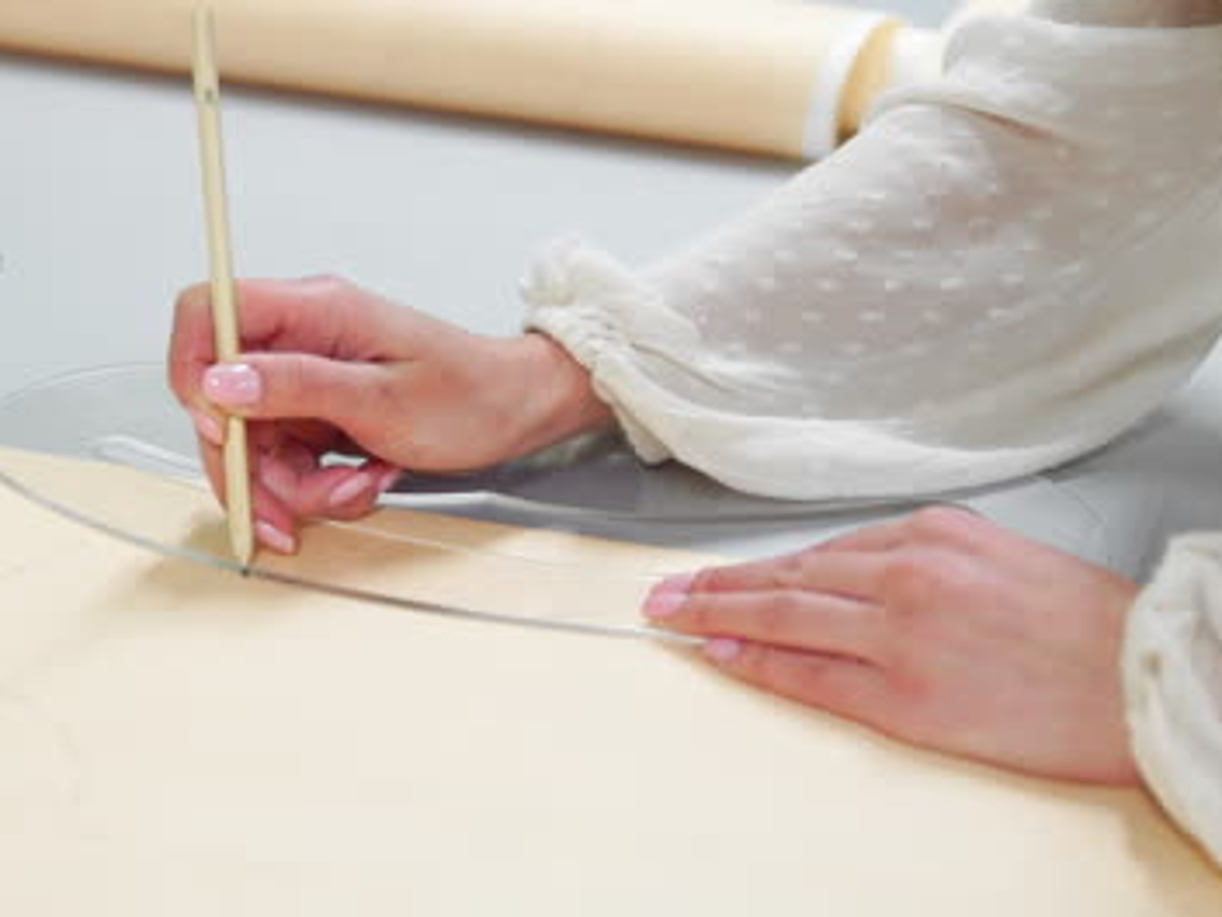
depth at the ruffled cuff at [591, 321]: 105.2 cm.
